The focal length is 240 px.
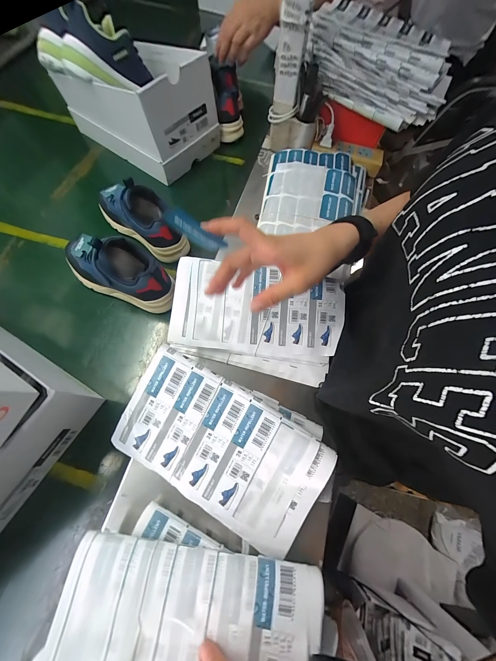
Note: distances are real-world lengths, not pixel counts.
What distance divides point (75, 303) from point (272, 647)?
3.896ft

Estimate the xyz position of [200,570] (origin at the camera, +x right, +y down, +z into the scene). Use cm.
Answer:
(-4.8, 24.2, 24.3)

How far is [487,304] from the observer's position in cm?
13.3

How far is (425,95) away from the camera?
417 mm

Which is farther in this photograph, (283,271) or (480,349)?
(283,271)

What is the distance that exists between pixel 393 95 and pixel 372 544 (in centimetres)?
114.0

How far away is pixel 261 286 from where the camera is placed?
369 millimetres

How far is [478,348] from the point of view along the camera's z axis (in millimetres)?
130

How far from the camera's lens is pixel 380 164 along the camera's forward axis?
513 millimetres

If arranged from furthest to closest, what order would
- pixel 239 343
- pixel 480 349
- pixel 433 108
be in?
1. pixel 433 108
2. pixel 239 343
3. pixel 480 349

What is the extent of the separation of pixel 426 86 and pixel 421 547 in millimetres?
1179

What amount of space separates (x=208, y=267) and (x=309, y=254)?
6.77 inches

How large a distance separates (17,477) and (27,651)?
0.19 metres

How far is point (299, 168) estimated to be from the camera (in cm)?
49.5

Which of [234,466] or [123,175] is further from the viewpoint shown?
[123,175]

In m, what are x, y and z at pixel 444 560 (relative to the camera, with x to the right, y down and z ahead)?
(0.618, 0.723, 0.757)

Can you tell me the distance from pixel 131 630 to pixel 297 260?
0.39 meters

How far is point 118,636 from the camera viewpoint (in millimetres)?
221

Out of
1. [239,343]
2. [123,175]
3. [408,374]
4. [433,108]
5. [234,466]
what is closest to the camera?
[408,374]

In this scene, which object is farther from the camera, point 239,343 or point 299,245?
point 239,343

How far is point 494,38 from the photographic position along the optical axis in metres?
0.70

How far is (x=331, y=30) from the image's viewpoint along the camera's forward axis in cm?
42.8

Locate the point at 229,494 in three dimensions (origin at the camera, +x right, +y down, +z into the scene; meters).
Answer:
(-0.022, 0.201, 0.294)
